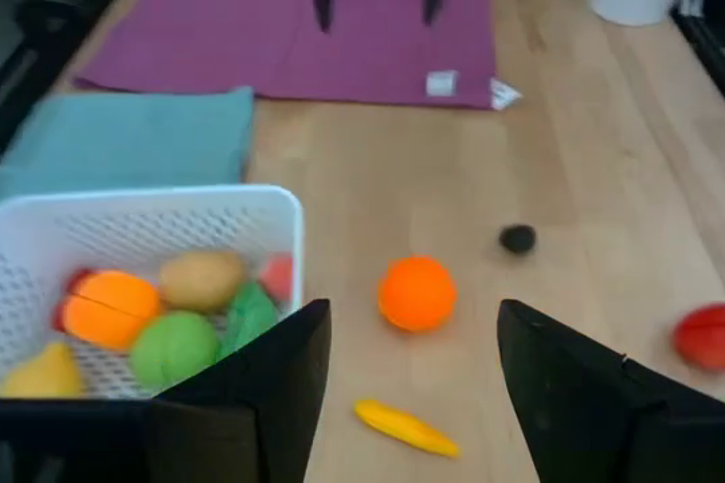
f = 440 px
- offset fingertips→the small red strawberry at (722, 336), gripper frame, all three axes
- Right by 21 cm, down by 9 cm and forward by 14 cm.
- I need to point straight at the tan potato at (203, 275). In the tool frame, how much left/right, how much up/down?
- Left by 12 cm and down by 6 cm.
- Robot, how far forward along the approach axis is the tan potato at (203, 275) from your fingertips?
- Approximately 17 cm.
